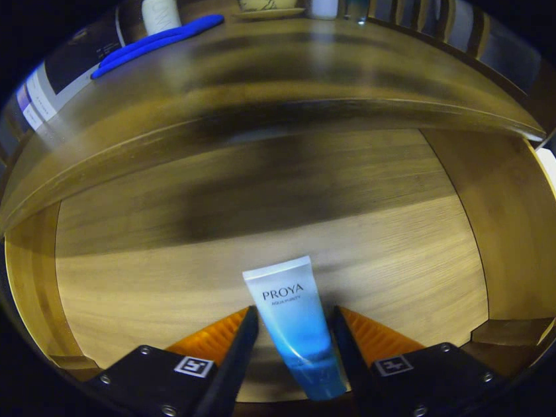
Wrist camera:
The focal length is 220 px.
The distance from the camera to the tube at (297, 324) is 111 millimeters.
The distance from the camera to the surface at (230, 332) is 100 millimeters.
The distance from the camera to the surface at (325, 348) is 103 millimeters.
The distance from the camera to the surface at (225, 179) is 180 millimeters.
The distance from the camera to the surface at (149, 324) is 132 millimeters.
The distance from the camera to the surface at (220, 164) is 187 millimeters.
